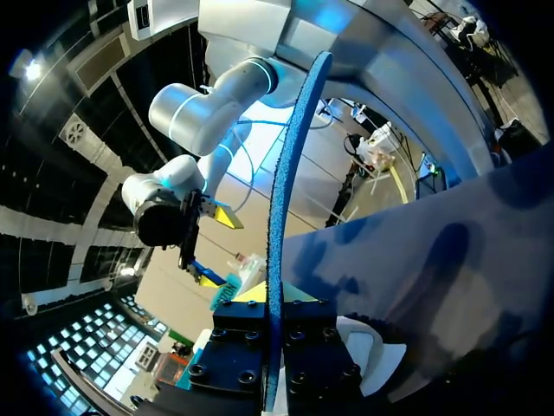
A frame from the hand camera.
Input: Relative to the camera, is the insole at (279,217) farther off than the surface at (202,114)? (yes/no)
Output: No
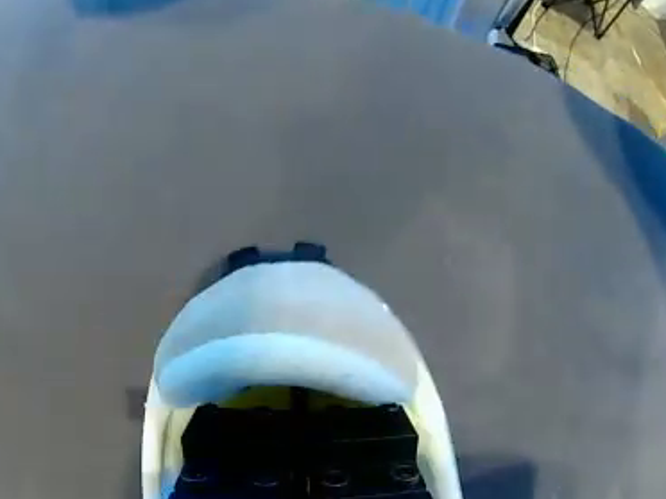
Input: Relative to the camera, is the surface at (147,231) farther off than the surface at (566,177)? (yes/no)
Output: No
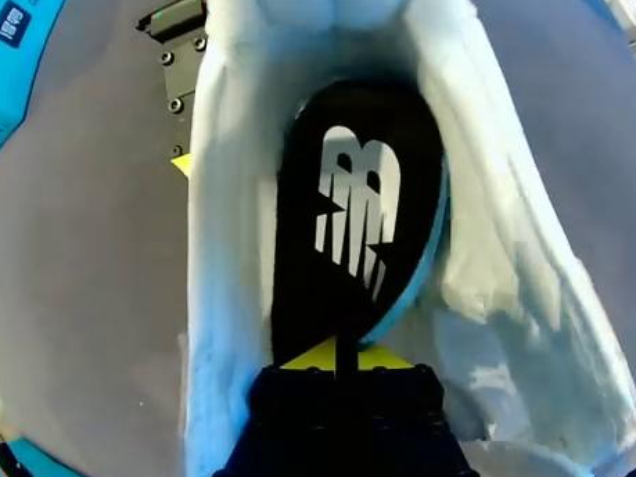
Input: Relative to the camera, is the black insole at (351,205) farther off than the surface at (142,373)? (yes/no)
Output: No
